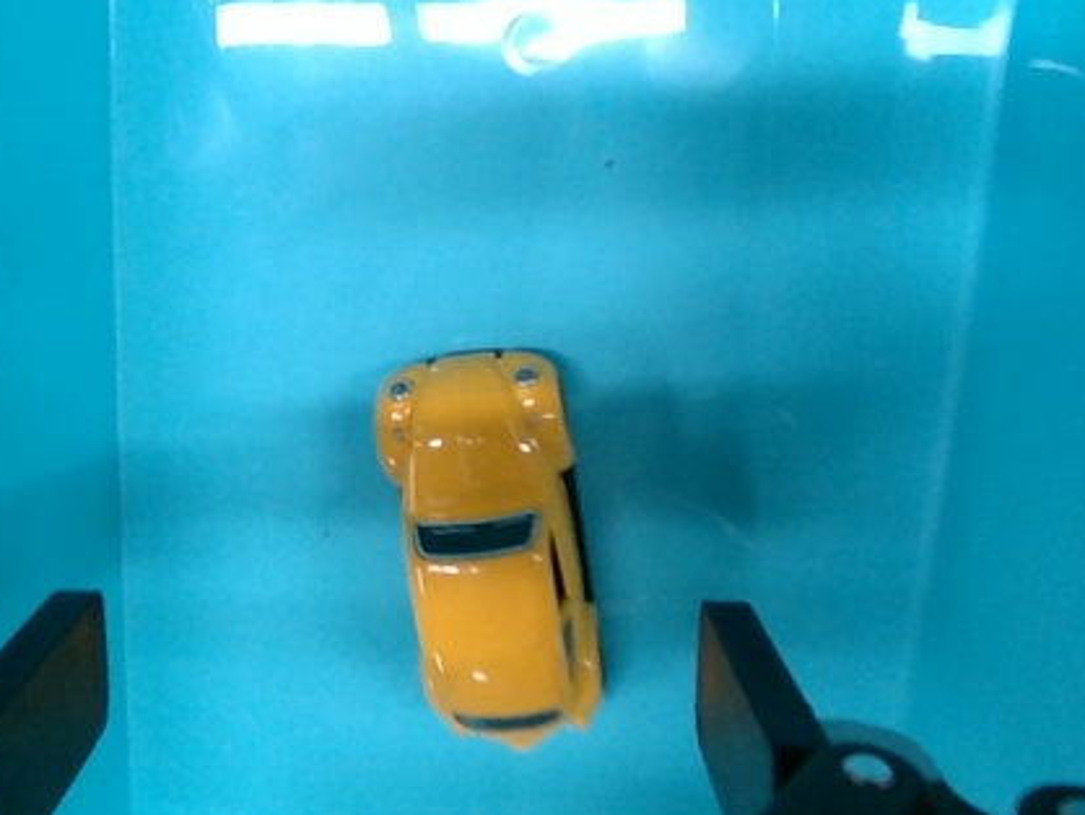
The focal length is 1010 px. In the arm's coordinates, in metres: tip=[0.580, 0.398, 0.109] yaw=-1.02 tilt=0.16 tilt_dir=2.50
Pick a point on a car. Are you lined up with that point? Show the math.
Car: pixel (489, 546)
Going straight down, the gripper lands at: (473, 488)
Error right in the image ≈ 0.004 m
Error up in the image ≈ -0.012 m
Image right, in the arm's axes = (cos(yaw), sin(yaw)) = (cos(-1.02), sin(-1.02)) = (0.523, -0.852)
Image up, in the arm's axes = (-sin(yaw), cos(yaw)) = (0.852, 0.523)
Move = error right * image right + error up * image up = 0.004 * (0.523, -0.852) + (-0.012) * (0.852, 0.523) = (-0.008, -0.010) m
New position = tip + move = (0.580, 0.398) + (-0.008, -0.010) = (0.572, 0.388) m
Length of the move = sqrt((-0.008)^2 + (-0.010)^2) = 0.013 m
Lined up (within 0.02 m)? 0.013 < 0.02, so yes
